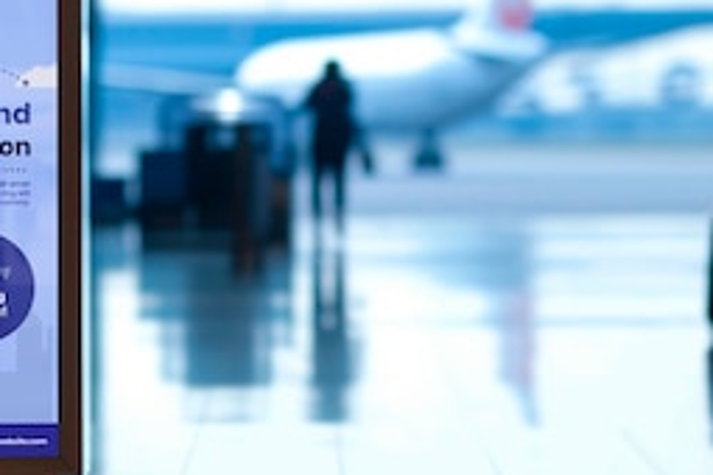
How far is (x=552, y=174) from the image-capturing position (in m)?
38.9

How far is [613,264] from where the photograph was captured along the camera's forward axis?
55.6 feet

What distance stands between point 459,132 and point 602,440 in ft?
175

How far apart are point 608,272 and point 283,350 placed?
18.3 ft

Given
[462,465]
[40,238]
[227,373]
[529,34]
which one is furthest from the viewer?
[529,34]

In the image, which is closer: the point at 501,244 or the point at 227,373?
the point at 227,373

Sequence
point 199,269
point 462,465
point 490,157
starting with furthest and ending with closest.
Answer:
point 490,157 > point 199,269 > point 462,465

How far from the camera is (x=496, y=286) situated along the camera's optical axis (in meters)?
14.7

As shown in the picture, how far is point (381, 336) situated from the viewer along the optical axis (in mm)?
11458

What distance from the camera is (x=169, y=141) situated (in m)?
26.0

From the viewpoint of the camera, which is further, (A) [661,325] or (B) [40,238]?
(A) [661,325]

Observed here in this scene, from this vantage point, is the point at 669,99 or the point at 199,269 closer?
the point at 199,269

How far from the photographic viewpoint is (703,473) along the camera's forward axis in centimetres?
740

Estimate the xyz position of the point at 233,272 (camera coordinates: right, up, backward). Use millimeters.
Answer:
(-765, -217, -15877)

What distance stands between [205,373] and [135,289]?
4.69 m

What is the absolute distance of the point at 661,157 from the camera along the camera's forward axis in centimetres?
4865

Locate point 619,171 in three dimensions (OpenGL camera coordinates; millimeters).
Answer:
(4143, 1038, -40338)

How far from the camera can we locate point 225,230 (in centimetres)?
1953

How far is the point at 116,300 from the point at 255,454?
20.1ft

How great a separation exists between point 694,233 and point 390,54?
25.0m

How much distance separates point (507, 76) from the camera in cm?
4375

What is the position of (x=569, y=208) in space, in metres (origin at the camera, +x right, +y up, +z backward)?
(2.16, 0.30, -26.04)

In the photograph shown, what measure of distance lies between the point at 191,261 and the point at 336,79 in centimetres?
493
